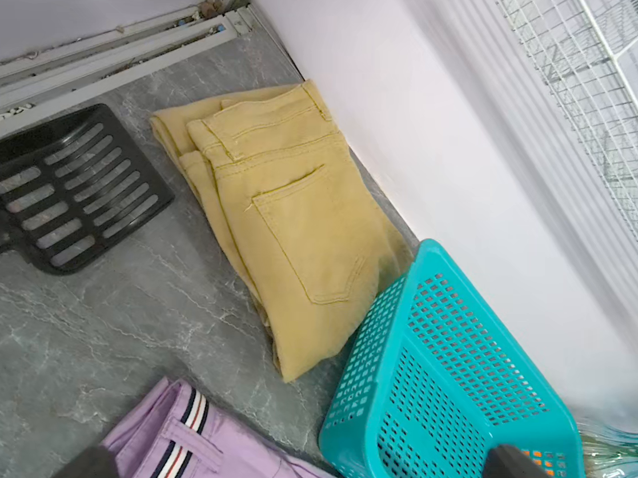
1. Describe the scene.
Folded yellow trousers lie on a grey marbled surface against a white wall, with a purple garment with a striped band nearby. A teal plastic basket stands to the right, and a black slotted scoop is on the left. A white wire rack is partly visible in the upper right.
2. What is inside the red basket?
The basket is teal, not red; something orange shows at its bottom.
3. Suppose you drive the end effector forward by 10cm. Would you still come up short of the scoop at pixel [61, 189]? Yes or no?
Yes.
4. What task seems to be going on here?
Probably sorting or tidying clothes
